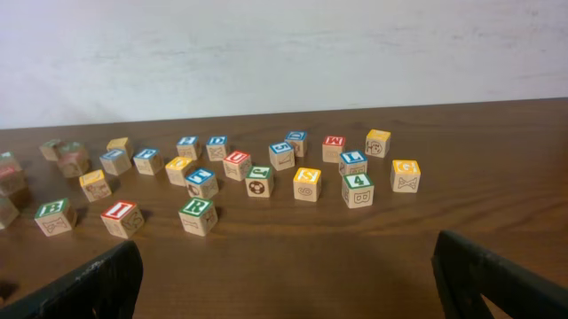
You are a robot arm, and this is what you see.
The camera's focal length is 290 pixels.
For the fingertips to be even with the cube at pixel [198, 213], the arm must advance 19.3 cm.
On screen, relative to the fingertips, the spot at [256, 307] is lower.
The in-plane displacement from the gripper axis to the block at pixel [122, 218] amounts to 18.2 cm left and 12.8 cm down.
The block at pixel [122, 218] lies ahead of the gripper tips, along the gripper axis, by 19.6 cm.
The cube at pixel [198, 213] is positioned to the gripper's left.
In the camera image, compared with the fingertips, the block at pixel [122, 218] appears higher.
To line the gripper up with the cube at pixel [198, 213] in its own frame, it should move 9.3 cm left and 11.8 cm down.
